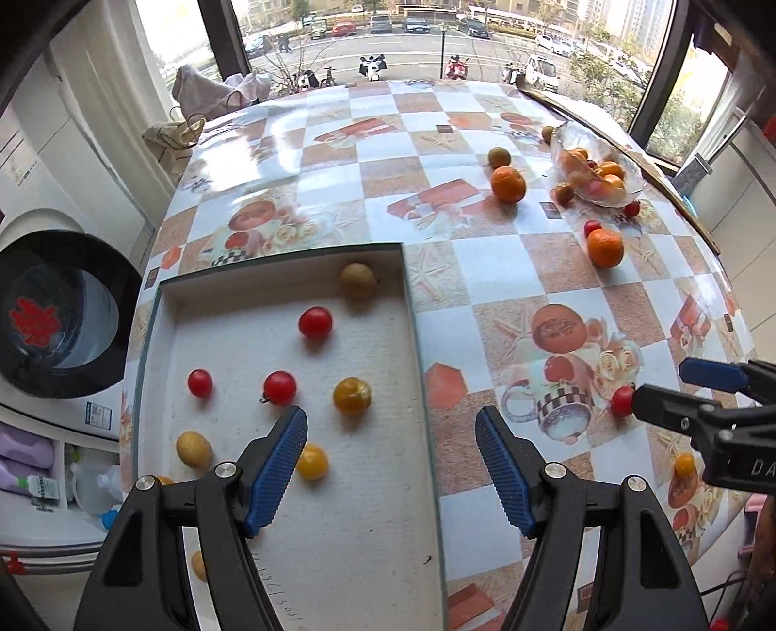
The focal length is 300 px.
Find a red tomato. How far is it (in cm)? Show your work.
Pixel: (316, 321)
Opposite edges: (298, 322), (332, 322)
Size in pixels = 332 - 298 = 34 px
Actual size: about 2.3 cm
Distance from the camera = focal length * actual size / size in pixels = 300 * 2.3 / 34 = 20.3 cm
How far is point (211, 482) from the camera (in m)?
0.064
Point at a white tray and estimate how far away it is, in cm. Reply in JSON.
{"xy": [348, 555], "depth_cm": 14.6}
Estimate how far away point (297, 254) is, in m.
0.201
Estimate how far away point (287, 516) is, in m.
0.156
